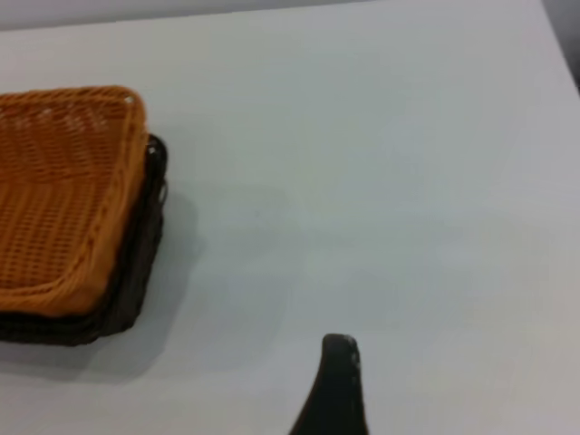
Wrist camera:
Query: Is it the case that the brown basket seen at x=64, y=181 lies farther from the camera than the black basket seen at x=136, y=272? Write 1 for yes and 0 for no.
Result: 1
